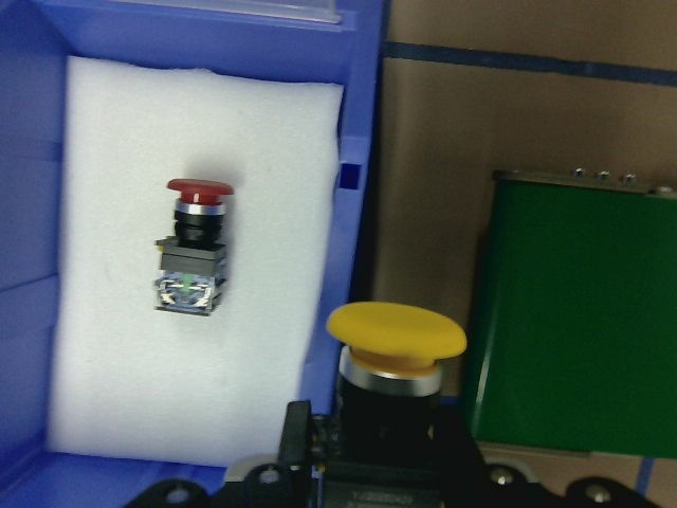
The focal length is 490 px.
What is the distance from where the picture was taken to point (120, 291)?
323 millimetres

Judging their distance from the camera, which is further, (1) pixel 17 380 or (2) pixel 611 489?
(1) pixel 17 380

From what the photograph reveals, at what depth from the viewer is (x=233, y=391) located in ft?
1.08

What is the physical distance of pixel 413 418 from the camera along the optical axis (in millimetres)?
135

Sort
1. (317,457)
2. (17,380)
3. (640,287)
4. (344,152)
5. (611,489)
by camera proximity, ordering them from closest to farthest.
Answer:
1. (611,489)
2. (317,457)
3. (344,152)
4. (640,287)
5. (17,380)

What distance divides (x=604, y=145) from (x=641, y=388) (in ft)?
0.52

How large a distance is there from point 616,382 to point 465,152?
0.17 m

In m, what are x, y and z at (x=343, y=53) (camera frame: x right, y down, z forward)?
(0.000, -0.113, 0.277)

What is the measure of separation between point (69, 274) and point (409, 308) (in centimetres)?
26.0

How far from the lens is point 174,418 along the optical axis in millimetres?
333

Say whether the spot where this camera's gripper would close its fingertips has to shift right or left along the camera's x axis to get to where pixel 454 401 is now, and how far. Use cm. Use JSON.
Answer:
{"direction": "right", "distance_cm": 5.6}

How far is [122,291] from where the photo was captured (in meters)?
0.32

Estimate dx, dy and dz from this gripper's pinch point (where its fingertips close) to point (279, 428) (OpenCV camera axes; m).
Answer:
(-0.055, 0.060, 0.171)

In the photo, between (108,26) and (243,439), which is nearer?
(108,26)

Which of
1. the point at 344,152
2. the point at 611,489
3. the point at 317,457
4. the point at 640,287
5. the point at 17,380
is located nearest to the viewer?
the point at 611,489

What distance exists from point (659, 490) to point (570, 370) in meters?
0.14

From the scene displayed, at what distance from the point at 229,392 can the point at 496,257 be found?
19.5 centimetres

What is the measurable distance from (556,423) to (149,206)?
0.932 feet

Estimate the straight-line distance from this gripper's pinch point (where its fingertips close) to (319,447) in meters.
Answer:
0.03

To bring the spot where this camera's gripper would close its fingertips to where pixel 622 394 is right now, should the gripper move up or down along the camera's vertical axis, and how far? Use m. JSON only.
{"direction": "down", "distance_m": 0.024}

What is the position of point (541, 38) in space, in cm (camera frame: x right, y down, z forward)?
(13.0, -14.1, 32.2)

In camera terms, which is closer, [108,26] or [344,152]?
[344,152]

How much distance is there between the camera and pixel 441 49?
0.32 meters

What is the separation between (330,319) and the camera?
0.496 ft

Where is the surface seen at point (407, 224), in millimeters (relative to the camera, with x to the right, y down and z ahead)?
(45, -20, 338)

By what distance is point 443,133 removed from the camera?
331 millimetres

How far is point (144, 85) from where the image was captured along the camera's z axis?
0.31m
